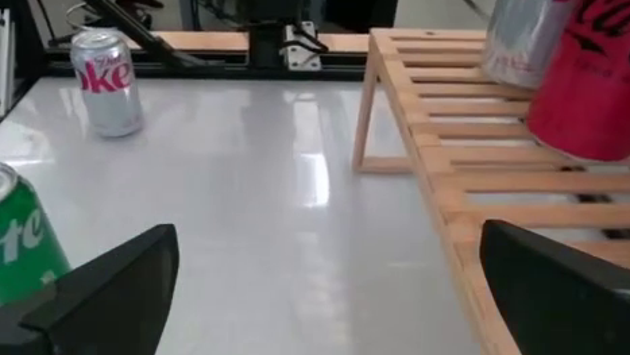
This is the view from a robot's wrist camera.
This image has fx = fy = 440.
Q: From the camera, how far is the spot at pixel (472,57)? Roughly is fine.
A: 39 centimeters
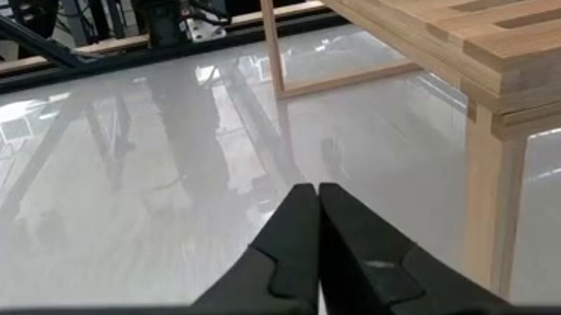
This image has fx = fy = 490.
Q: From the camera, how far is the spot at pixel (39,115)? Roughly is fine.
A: 61 centimeters
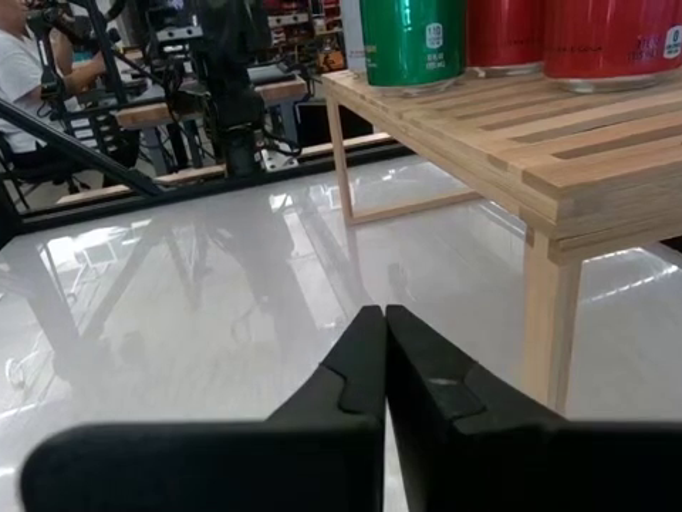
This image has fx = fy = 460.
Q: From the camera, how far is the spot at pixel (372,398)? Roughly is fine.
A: 6 centimeters
